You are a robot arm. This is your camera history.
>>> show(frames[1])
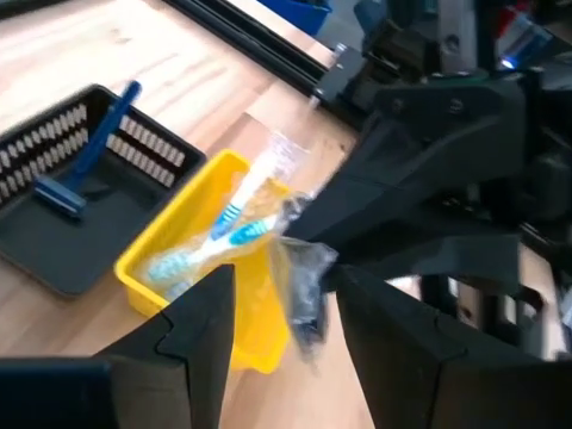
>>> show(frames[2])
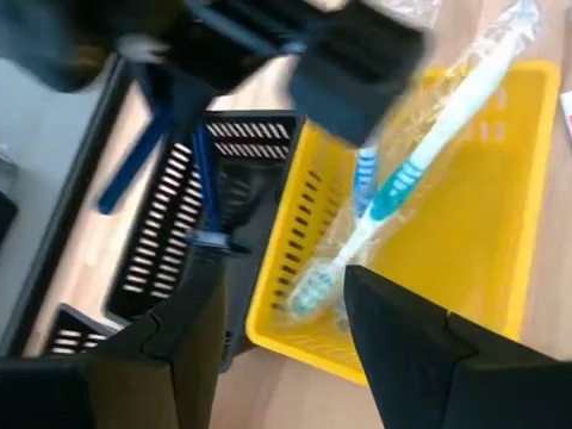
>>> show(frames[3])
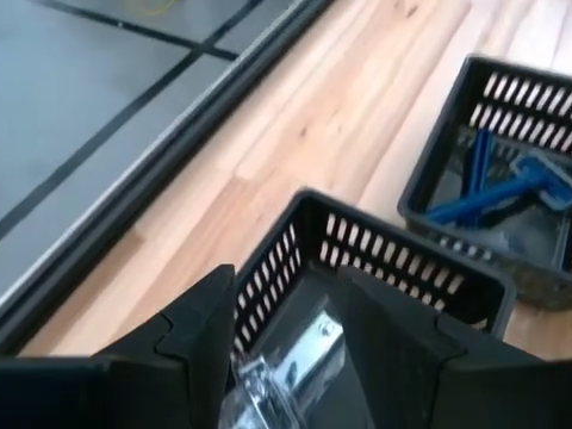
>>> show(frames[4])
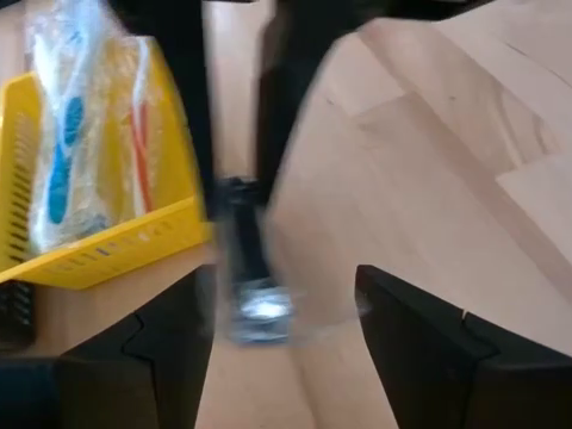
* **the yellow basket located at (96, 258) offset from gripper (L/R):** 0.089 m to the left
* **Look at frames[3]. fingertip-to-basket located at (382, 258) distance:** 0.118 m
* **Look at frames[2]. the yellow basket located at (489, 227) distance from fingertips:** 0.149 m
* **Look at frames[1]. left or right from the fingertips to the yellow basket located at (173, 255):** Left
